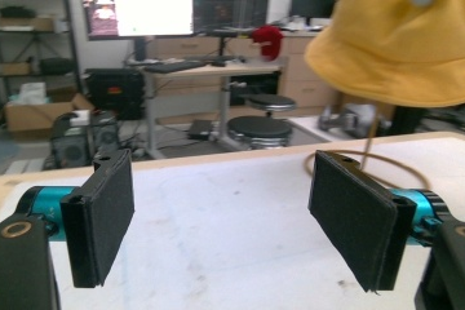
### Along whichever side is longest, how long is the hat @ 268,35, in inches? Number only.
7.0

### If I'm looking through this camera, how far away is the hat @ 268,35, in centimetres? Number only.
161.1

